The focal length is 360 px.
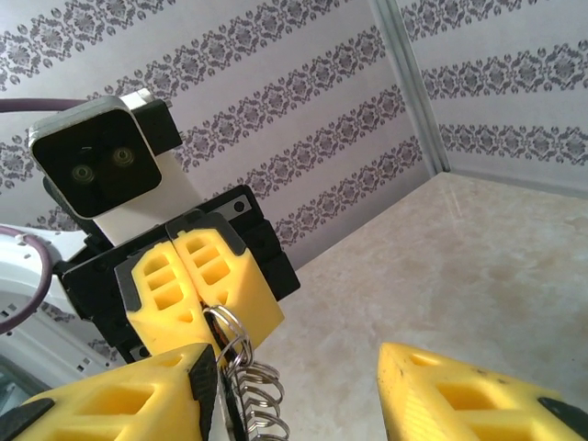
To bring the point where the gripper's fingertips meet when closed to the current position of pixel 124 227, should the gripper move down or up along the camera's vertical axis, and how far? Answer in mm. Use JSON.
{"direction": "up", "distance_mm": 34}

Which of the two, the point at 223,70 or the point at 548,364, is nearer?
the point at 548,364

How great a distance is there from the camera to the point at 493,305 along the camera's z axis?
0.496 meters

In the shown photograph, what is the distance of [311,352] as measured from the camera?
0.586 metres

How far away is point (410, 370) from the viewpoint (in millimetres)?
74

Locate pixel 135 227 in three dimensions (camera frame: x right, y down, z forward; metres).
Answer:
(-0.081, 0.002, 0.184)

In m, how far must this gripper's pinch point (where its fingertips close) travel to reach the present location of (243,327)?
0.033

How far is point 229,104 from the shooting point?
72.6 cm

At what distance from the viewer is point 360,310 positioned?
2.011 feet

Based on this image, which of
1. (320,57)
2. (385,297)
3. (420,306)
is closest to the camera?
(420,306)

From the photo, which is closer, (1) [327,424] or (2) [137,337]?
(2) [137,337]

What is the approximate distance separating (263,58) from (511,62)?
0.450m

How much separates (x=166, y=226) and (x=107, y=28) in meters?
0.622

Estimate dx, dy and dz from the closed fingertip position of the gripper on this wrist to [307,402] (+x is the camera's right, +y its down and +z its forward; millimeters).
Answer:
(18, 216, 413)

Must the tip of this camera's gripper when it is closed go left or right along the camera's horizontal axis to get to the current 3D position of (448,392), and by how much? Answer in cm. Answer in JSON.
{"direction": "right", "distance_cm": 3.0}

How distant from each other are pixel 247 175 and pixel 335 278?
28.6 centimetres

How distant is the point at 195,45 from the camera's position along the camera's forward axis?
2.221 ft

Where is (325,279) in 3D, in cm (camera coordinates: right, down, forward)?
(6.4, 11.2, 73.5)

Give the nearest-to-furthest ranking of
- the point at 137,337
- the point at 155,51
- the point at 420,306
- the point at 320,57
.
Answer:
the point at 137,337
the point at 420,306
the point at 155,51
the point at 320,57

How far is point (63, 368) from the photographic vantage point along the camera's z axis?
42.2 cm

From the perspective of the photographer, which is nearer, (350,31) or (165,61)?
(165,61)

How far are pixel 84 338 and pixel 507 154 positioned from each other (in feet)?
3.110

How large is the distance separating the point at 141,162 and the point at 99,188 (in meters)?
0.022

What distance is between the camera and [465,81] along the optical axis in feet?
2.341

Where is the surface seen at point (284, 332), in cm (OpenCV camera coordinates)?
(-1.8, 19.7, 66.1)

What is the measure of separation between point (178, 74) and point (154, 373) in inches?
27.94

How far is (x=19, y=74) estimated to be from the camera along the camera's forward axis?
59.9 centimetres
